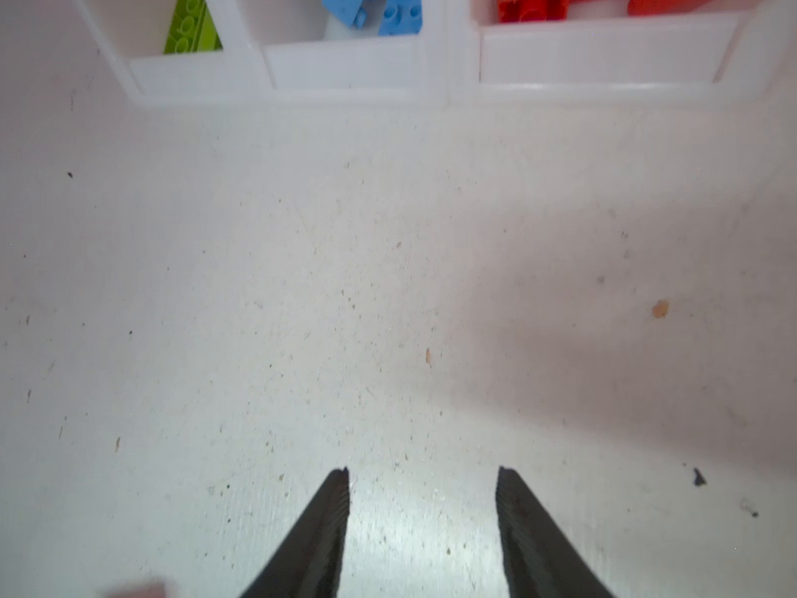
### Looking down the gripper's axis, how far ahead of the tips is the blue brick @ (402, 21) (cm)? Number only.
16.8

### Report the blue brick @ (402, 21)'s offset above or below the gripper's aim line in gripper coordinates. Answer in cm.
up by 13.2

